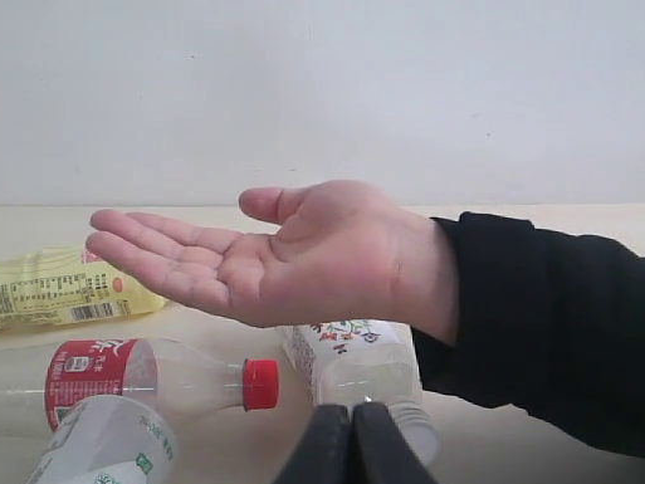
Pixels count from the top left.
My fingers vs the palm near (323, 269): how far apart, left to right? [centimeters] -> 0.8 cm to the left
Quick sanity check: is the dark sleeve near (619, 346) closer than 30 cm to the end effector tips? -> yep
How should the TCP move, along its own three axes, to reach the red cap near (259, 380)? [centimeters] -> 4.8 cm to the left, 10.9 cm down, 21.7 cm forward
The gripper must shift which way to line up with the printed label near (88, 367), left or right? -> left
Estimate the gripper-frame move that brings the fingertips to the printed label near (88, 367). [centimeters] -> 14.2 cm to the left, 9.6 cm down, 21.0 cm forward
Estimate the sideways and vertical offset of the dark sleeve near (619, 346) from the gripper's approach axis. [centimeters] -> 10.9 cm to the right, 3.8 cm down
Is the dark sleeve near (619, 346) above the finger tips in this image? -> yep
